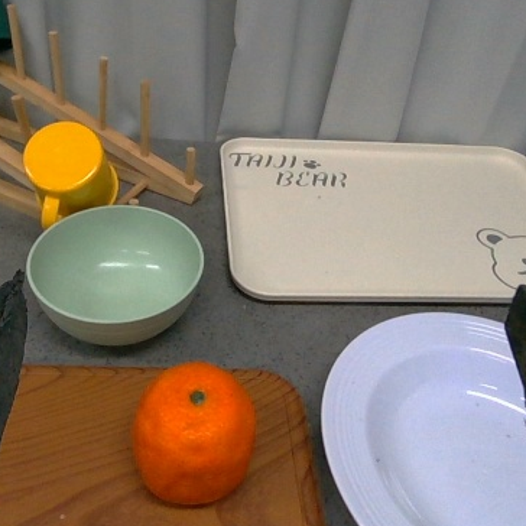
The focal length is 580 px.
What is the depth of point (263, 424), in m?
0.39
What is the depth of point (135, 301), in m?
0.47
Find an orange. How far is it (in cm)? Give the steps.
Location: (195, 424)
Opposite edges: (194, 361), (194, 503)
Size in the image = 503 - 361 = 142 px
Actual size ≈ 7.5 cm
Distance = focal length * actual size / size in the image = 580 * 7.5 / 142 = 30.6 cm
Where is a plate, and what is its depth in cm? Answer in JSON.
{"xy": [432, 455], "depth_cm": 37.9}
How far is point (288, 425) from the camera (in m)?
0.39
